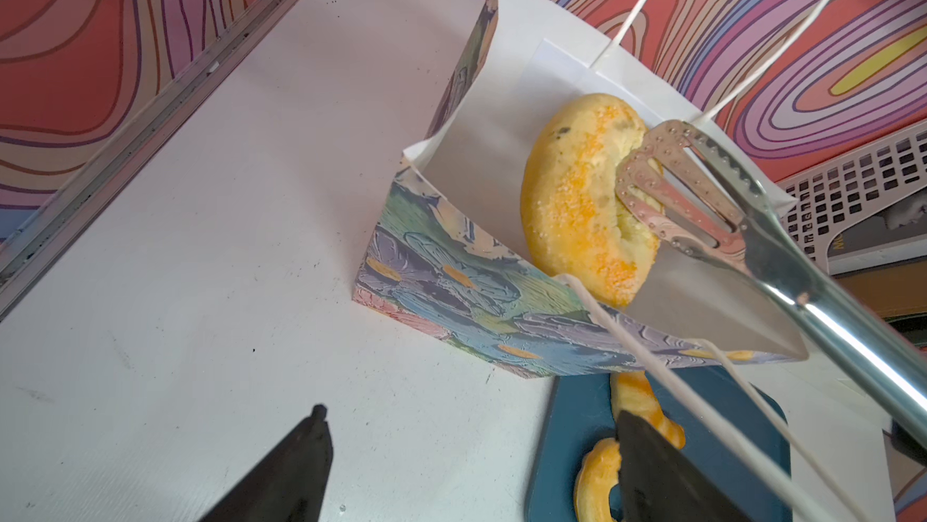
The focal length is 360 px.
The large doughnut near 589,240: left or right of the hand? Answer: It's right for the large doughnut near 589,240.
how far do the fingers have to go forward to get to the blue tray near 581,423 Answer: Roughly 20.4 cm ahead of the tips.
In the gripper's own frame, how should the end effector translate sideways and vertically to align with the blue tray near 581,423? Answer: Go 12.6 cm right and 26.4 cm down.
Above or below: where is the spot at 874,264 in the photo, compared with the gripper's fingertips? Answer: The spot at 874,264 appears above the gripper's fingertips in the photo.
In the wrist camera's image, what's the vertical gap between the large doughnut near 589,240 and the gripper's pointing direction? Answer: Go 1.3 cm up.
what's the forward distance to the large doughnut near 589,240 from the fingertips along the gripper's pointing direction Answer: Approx. 8.4 cm.
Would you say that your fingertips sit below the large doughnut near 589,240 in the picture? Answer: Yes.
